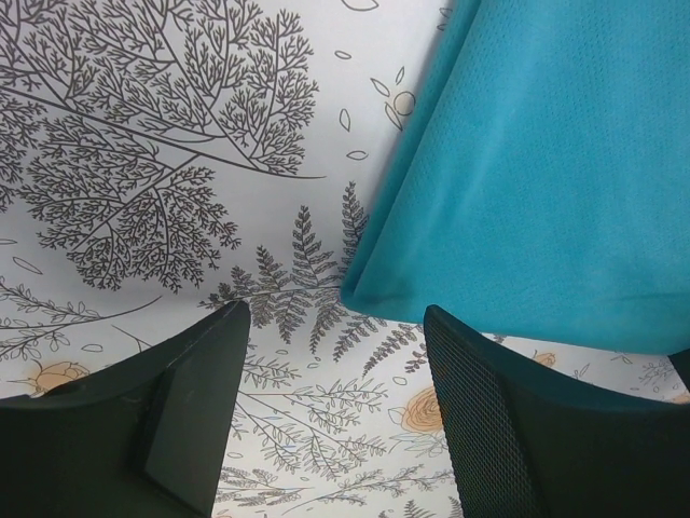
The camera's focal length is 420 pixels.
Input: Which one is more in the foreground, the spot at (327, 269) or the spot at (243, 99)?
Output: the spot at (243, 99)
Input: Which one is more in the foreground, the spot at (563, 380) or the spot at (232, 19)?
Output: the spot at (563, 380)
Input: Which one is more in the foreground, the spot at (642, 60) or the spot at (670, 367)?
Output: the spot at (642, 60)
